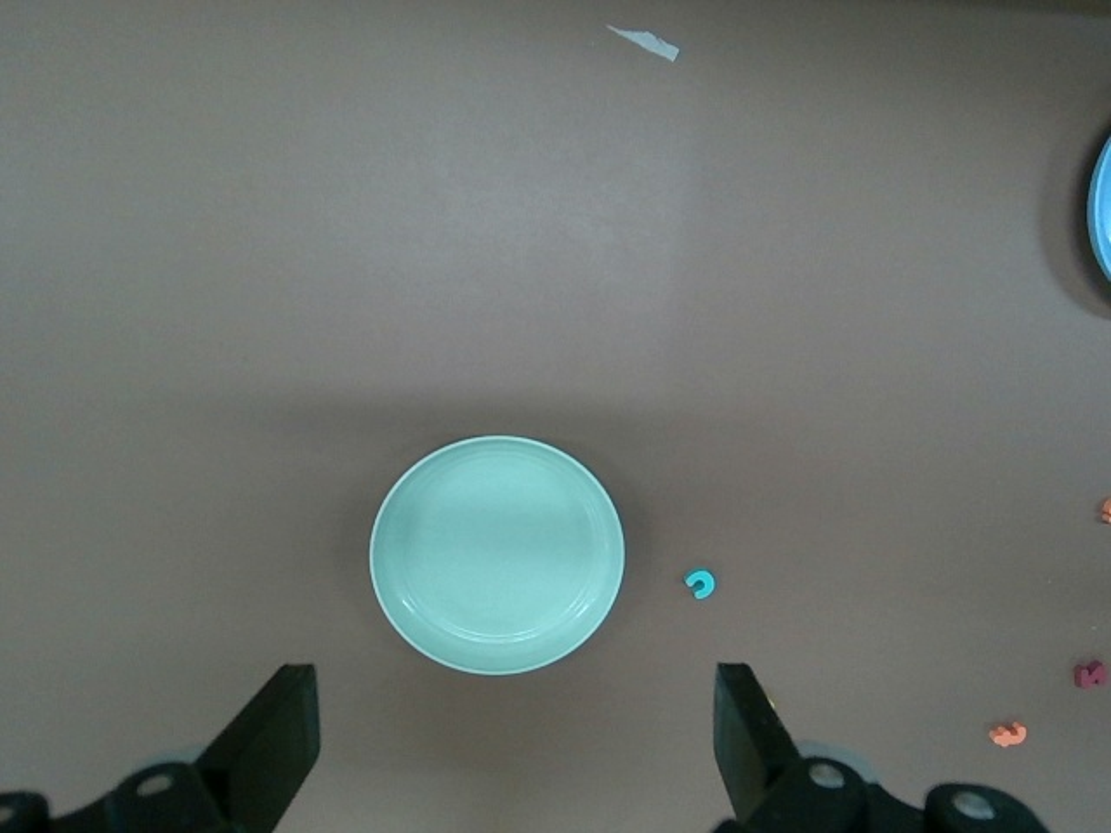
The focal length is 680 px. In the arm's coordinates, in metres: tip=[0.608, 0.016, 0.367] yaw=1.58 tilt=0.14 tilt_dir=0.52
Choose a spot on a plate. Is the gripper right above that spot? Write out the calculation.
Plate: pixel (495, 538)
Where the gripper would land: (514, 403)
Error right in the picture: about -0.019 m
Error up in the picture: about -0.109 m
Picture right, in the arm's axes = (cos(yaw), sin(yaw)) = (cos(1.58), sin(1.58)) = (-0.009, 1.000)
Picture up, in the arm's axes = (-sin(yaw), cos(yaw)) = (-1.000, -0.009)
Move = error right * picture right + error up * picture up = -0.019 * (-0.009, 1.000) + (-0.109) * (-1.000, -0.009) = (0.109, -0.018) m
Goal = tip + move = (0.608, 0.016) + (0.109, -0.018) = (0.717, -0.002) m
Length of the move = sqrt(0.109^2 + (-0.018)^2) = 0.110 m
Lined up (within 0.02 m)? 0.110 >= 0.02, so no
